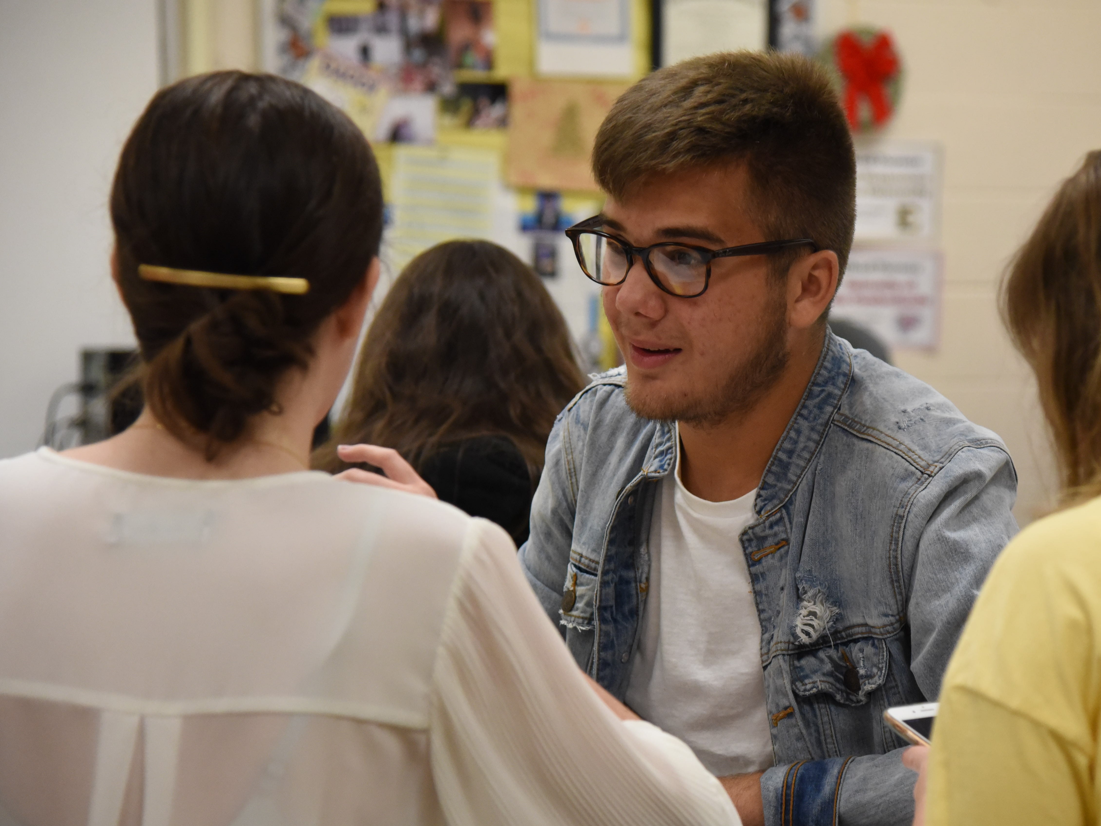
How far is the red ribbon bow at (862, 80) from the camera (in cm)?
322.3
